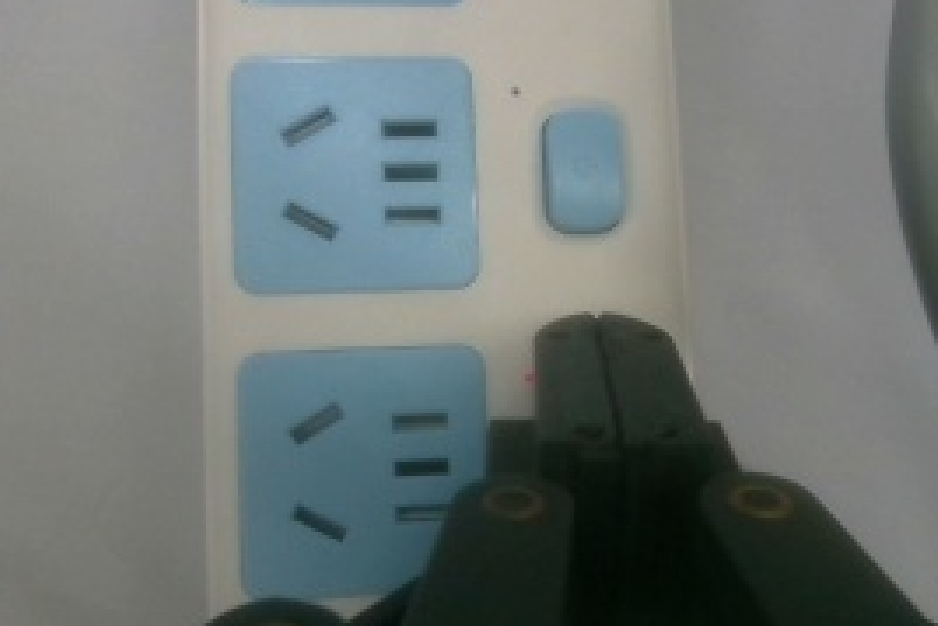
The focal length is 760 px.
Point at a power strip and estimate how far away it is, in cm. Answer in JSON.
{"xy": [442, 260], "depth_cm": 10.9}
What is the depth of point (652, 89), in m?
0.11
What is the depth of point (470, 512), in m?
0.07
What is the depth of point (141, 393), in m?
0.13
